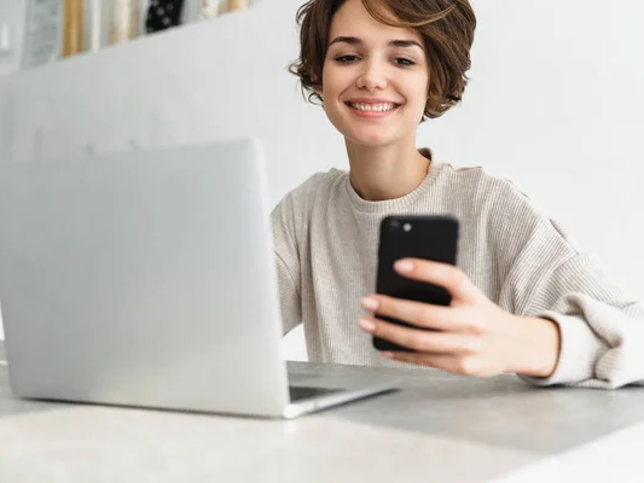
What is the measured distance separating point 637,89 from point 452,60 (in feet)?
1.70

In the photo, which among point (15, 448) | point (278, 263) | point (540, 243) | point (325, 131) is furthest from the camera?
point (325, 131)

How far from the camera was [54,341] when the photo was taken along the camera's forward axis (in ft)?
2.70

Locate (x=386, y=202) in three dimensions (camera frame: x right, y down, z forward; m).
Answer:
(0.11, -0.07, 1.40)

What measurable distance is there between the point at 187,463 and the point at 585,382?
0.47m

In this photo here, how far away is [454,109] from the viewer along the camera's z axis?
1984mm

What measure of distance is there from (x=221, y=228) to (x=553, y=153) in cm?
130

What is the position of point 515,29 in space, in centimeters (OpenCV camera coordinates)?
(44, -49, 189)

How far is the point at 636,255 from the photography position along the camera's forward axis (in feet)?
5.54

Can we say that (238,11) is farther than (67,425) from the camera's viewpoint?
Yes

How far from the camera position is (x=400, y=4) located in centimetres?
130

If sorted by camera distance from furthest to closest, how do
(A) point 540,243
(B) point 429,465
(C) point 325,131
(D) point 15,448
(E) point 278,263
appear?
(C) point 325,131
(E) point 278,263
(A) point 540,243
(D) point 15,448
(B) point 429,465

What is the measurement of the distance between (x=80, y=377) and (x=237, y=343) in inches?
8.2

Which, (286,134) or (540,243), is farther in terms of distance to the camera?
(286,134)

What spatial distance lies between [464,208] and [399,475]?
87 cm

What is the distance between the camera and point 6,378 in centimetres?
106

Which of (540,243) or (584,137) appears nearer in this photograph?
(540,243)

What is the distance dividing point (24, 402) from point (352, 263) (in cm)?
69

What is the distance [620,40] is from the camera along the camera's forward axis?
1713mm

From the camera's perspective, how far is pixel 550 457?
1.81 feet

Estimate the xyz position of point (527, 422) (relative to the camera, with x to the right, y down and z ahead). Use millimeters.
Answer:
(170, 149, 678)

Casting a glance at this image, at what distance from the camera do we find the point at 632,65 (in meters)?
1.69

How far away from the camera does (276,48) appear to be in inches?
96.4
